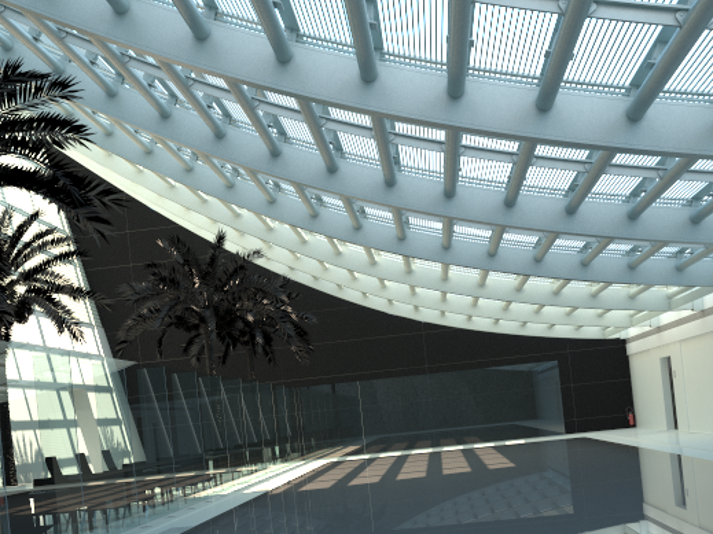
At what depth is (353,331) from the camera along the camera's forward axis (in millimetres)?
44029

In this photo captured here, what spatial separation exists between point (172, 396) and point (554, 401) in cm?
2252

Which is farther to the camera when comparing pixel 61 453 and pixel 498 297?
pixel 498 297

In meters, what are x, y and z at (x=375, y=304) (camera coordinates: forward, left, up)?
(43.57, -0.69, -1.37)

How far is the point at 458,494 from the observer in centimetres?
1913

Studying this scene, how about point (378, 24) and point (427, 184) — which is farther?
point (427, 184)

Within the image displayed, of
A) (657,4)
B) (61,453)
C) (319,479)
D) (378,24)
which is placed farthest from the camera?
(319,479)

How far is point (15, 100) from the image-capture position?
46.2ft

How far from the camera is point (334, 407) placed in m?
42.4

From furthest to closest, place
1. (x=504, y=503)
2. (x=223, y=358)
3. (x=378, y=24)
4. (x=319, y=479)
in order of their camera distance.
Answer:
(x=223, y=358) → (x=319, y=479) → (x=504, y=503) → (x=378, y=24)

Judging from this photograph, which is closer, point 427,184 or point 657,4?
point 657,4

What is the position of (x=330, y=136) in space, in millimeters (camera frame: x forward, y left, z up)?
(17990, 390, 1898)

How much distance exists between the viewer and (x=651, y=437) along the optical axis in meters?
33.1

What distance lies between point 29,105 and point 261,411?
65.2 ft

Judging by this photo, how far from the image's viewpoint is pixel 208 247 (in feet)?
147

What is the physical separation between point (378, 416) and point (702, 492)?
27.3 meters

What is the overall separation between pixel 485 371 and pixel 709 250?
20.7 metres

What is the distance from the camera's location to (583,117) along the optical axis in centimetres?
1311

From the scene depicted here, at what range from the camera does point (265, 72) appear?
13.4m

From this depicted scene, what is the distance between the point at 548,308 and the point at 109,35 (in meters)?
25.3

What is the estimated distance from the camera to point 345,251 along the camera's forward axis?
31559 millimetres

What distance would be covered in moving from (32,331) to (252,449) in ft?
30.8

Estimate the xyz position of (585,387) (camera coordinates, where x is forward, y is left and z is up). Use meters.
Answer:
(43.22, -8.27, -4.38)
